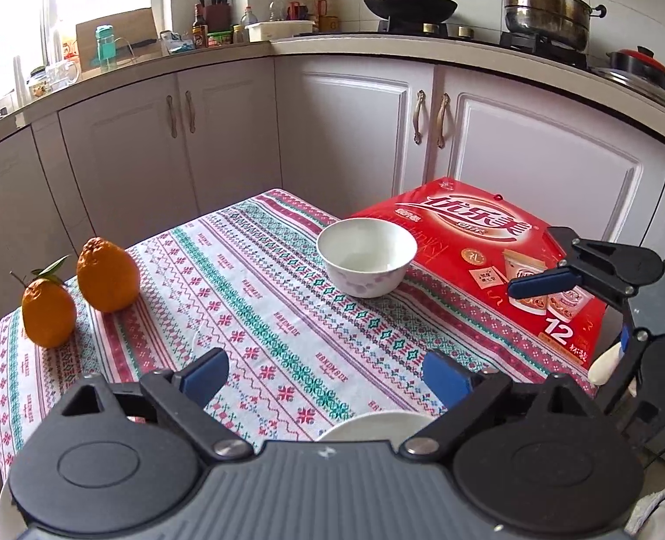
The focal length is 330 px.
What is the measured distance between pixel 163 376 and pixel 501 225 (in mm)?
567

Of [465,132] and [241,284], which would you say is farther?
[465,132]

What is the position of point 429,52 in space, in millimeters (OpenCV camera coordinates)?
(220, -491, 587)

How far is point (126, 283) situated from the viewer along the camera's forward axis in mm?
322

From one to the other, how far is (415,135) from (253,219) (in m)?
0.51

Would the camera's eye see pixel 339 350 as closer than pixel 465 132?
Yes

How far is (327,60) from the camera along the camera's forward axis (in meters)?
0.84

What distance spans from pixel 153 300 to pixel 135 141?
71.4cm

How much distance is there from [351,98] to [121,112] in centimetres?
68.0

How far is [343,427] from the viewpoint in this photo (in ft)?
0.56

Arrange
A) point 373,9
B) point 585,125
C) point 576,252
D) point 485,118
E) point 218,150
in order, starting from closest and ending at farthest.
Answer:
point 576,252 < point 585,125 < point 485,118 < point 373,9 < point 218,150

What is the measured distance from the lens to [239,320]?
33.6cm

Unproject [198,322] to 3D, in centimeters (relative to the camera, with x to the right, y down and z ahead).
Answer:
(-14.7, 5.7, 33.1)

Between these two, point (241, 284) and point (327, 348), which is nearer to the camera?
point (327, 348)

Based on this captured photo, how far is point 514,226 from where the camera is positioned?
0.52 metres

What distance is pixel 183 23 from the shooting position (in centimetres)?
101.1

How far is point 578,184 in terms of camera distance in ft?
1.75

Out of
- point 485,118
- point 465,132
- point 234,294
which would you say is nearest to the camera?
point 234,294

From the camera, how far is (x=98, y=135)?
69.1 centimetres

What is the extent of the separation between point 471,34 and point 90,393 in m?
0.91

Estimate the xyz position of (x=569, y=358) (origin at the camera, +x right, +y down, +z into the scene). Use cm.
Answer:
(26.4, 9.7, 28.0)

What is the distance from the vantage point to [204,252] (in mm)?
432

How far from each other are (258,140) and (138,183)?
0.47 m
